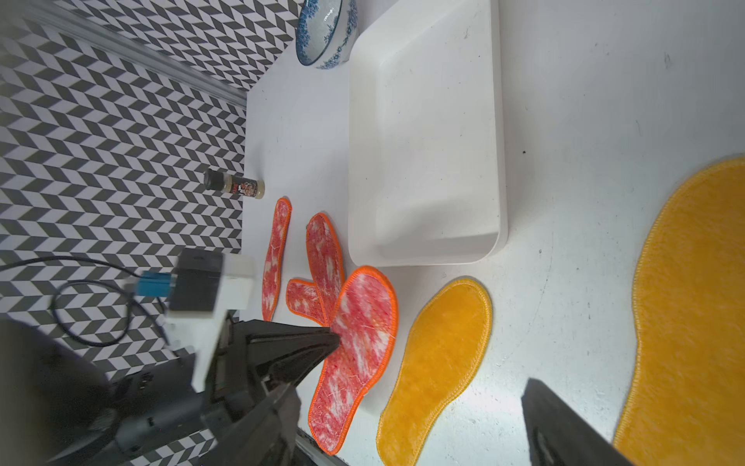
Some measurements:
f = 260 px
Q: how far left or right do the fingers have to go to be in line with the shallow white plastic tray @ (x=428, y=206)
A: right 3.9 centimeters
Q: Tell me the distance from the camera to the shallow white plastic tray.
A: 28.0 centimeters
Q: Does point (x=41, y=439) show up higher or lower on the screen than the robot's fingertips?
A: lower
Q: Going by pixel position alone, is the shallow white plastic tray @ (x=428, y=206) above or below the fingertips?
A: above
